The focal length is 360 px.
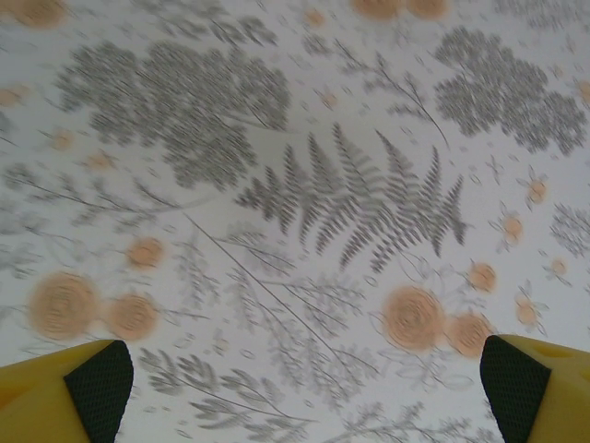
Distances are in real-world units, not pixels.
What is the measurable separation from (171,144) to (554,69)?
0.297m

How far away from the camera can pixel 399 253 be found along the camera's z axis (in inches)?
9.43

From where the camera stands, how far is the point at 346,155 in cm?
24.9

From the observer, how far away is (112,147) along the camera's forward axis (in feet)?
0.768

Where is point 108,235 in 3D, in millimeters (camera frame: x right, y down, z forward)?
(-119, 9, 224)

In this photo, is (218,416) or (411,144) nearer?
(218,416)

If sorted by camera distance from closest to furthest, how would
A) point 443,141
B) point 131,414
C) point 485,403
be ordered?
point 131,414, point 485,403, point 443,141

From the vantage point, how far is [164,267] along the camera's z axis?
223 millimetres

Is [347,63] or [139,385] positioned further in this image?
[347,63]

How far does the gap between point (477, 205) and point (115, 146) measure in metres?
0.249

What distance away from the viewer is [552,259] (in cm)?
25.0

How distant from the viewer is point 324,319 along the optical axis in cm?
22.7

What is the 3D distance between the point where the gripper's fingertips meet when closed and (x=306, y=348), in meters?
0.136

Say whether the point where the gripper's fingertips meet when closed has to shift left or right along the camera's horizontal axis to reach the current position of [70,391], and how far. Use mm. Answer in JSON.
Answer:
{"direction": "left", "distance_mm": 47}

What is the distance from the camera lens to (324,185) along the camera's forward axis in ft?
0.798

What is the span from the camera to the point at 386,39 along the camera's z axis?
0.269m

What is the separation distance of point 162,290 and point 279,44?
7.43 inches

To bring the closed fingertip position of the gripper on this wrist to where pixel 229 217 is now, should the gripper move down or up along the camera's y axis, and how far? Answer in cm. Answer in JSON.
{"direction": "up", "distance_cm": 3.7}

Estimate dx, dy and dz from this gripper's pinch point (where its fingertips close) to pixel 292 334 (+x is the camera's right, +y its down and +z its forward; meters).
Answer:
(-0.005, 0.036, 0.130)

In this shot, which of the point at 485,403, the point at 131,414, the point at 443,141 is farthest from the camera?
the point at 443,141

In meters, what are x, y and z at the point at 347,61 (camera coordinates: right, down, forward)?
(0.036, -0.118, 0.262)

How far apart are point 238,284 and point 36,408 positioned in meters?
0.163

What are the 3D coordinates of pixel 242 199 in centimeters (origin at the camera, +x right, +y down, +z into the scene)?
(-3.6, -1.5, 23.6)

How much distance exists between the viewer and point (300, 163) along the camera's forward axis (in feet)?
0.801

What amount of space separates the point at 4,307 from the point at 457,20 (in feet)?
1.216

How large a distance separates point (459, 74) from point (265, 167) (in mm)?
165
